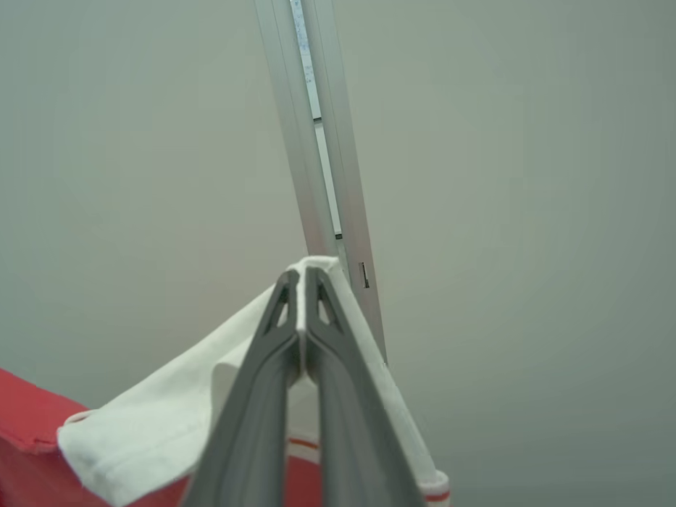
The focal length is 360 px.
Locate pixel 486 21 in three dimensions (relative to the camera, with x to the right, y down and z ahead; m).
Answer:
(0.150, -0.235, 0.378)

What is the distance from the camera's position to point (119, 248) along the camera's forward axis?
1.557 feet

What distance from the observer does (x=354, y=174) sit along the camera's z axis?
0.428 metres

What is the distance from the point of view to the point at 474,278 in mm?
448

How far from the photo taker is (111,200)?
0.456 meters

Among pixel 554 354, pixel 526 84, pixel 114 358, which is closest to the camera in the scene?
pixel 526 84

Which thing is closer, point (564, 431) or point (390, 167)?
point (390, 167)

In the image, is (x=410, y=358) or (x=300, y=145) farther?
(x=410, y=358)

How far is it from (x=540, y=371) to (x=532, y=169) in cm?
24.4

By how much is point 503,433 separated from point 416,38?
1.626 feet

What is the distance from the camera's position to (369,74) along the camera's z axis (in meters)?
0.400

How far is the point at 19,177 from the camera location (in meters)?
0.456

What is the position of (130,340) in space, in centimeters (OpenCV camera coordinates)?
(-31.6, 13.4, 51.5)

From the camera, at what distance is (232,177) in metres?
0.437

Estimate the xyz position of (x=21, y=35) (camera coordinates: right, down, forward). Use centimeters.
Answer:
(-40.5, -28.3, 39.9)

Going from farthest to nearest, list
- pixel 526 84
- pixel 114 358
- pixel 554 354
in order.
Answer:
1. pixel 114 358
2. pixel 554 354
3. pixel 526 84

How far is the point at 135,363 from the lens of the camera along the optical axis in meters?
0.525

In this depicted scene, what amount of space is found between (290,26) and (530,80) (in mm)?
258

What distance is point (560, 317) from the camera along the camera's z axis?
44.9 cm

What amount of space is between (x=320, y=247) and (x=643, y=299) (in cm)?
36.5

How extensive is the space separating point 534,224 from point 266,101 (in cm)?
33.2
